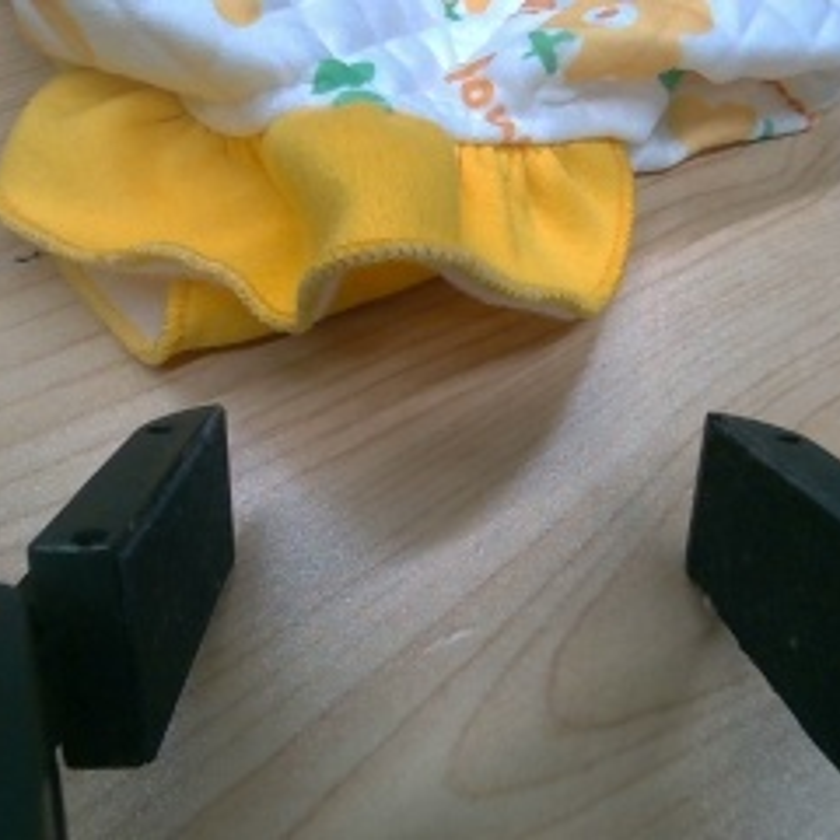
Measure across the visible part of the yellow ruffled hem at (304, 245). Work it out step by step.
Real size ~ 3.0 cm
Edges: (294, 331), (322, 109)
Size in pixels = sqrt((322 - 294)**2 + (331 - 109)**2) = 224 px
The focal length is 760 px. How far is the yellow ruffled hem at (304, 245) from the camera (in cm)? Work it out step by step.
Depth = focal length * real size / size in pixels = 760 * 3.0 / 224 = 10.2 cm
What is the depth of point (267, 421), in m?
0.12
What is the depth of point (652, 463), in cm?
11.4
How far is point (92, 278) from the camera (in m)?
0.12
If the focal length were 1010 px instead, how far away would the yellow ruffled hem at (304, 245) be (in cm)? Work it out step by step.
Depth = focal length * real size / size in pixels = 1010 * 3.0 / 224 = 13.5 cm
